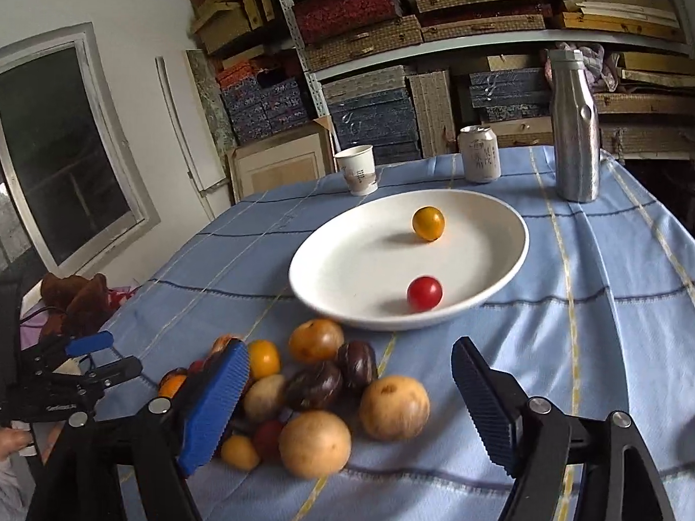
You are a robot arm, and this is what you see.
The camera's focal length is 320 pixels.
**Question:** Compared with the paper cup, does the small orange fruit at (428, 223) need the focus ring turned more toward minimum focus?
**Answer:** yes

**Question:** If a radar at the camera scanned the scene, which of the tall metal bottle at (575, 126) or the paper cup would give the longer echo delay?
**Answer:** the paper cup

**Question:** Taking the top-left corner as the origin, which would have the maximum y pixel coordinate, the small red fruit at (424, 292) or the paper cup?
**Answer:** the small red fruit

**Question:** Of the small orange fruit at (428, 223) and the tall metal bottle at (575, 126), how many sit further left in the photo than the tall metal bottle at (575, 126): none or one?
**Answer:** one

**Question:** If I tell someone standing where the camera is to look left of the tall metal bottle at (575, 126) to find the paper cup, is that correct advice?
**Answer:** yes

